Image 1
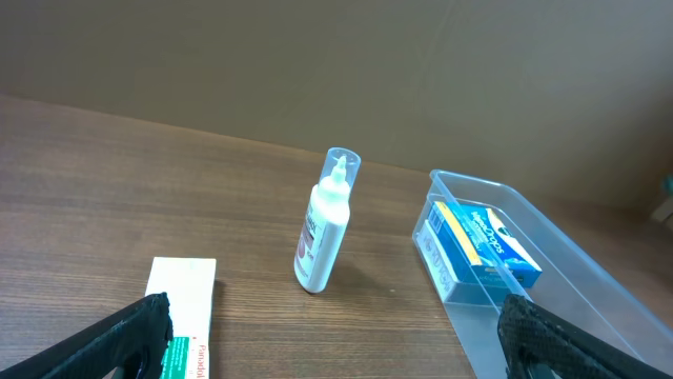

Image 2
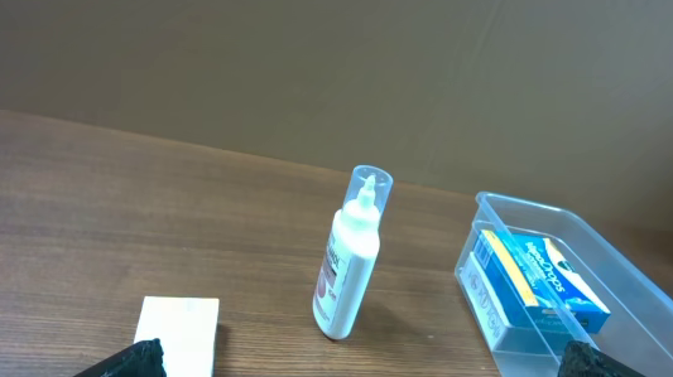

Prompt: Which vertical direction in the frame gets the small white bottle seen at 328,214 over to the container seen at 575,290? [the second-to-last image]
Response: down

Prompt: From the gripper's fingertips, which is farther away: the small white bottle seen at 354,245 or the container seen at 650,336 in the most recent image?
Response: container

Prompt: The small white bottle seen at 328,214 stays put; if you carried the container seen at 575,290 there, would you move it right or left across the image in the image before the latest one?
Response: left

